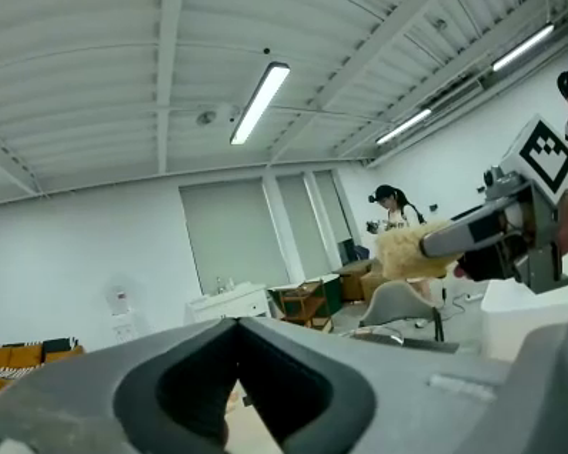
| pixel (x=357, y=150) distance from viewpoint | 4.59 metres. |
| pixel (x=353, y=287) distance from viewpoint | 3.33 metres. |
| pixel (x=328, y=239) distance from viewpoint | 4.17 metres. |
